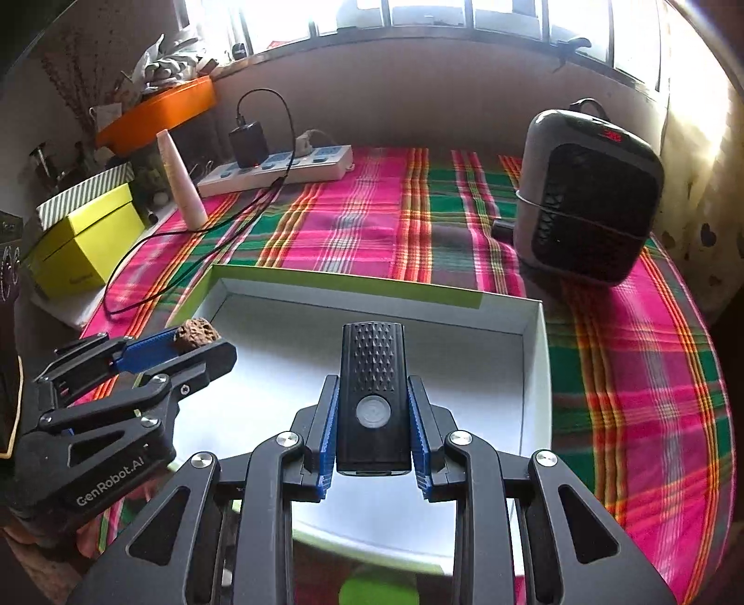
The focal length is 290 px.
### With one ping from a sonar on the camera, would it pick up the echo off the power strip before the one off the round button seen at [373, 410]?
no

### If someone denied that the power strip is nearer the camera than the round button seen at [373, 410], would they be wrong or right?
right

